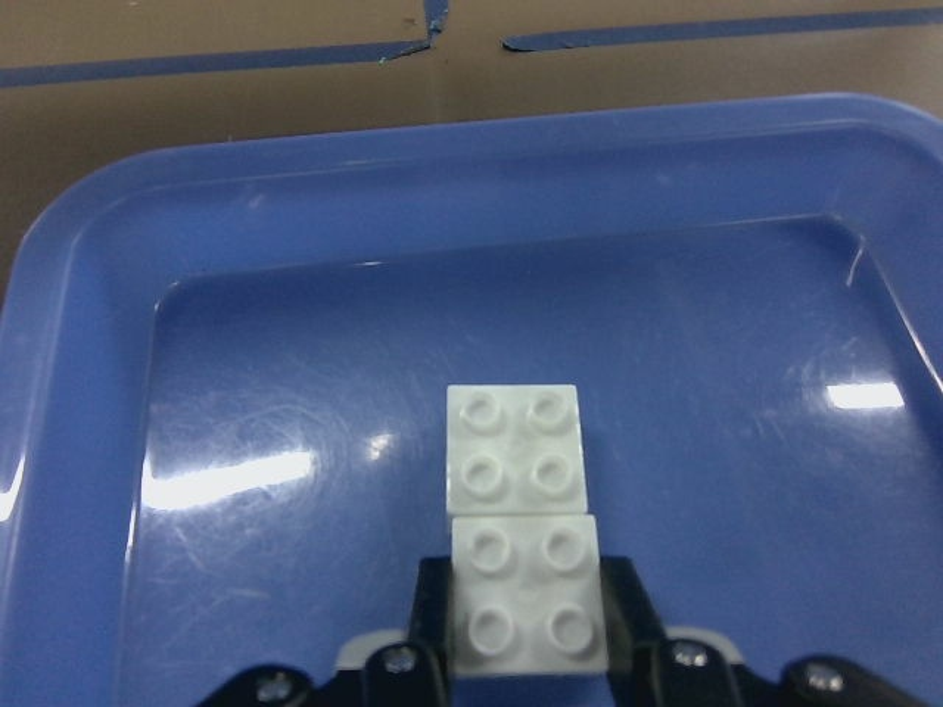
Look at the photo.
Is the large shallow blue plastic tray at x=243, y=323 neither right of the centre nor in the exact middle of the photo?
Yes.
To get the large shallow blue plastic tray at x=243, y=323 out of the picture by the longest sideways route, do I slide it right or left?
Right.
